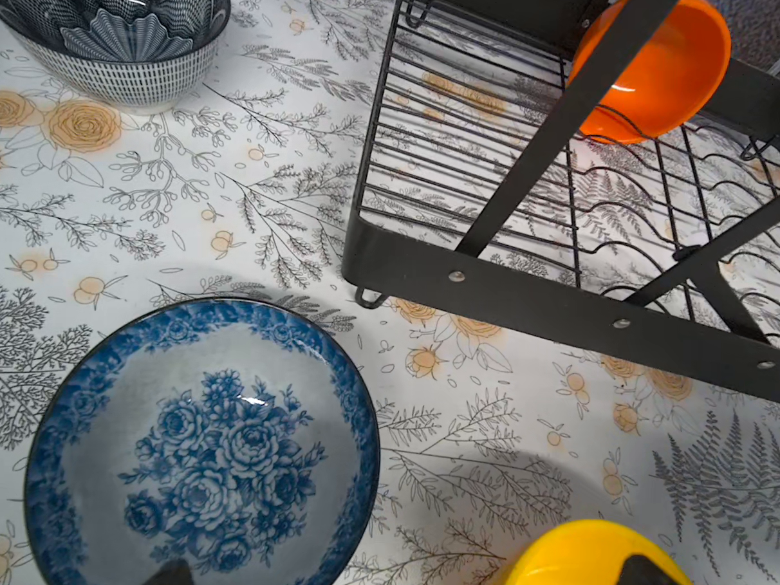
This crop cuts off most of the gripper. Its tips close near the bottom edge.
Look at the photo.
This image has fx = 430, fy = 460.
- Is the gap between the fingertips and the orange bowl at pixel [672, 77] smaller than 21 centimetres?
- no
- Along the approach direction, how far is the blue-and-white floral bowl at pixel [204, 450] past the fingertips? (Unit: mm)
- Estimated 92 millimetres.
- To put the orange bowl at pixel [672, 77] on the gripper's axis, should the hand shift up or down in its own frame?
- In gripper coordinates, pointing straight at the orange bowl at pixel [672, 77] requires the gripper to move up.
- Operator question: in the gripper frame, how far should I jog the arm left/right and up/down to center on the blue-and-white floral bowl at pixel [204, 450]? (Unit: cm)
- You'd move 9.1 centimetres to the left and 4.8 centimetres down.
